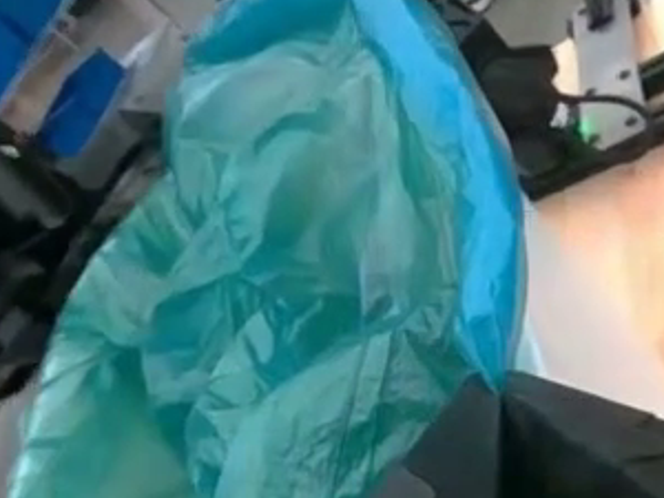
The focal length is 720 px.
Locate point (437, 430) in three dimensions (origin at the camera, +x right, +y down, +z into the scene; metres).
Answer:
(0.012, 0.021, 0.082)

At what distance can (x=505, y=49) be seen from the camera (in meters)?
0.49

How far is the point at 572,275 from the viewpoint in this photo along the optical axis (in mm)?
503

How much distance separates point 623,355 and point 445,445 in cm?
40.2

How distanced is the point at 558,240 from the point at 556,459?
18.99 inches

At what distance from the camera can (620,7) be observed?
23.49 inches

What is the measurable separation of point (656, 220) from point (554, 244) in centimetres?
8.2

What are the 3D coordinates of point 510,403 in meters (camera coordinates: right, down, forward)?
(0.023, 0.020, 0.090)

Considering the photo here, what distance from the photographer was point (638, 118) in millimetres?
505

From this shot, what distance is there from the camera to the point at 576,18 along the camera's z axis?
0.63 meters

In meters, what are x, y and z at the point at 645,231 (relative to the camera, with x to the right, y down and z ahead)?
(0.218, -0.013, 0.475)

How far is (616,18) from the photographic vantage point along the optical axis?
591mm

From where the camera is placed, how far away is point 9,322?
34.0 centimetres

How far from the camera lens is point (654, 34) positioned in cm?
57.6

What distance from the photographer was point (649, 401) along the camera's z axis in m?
0.41
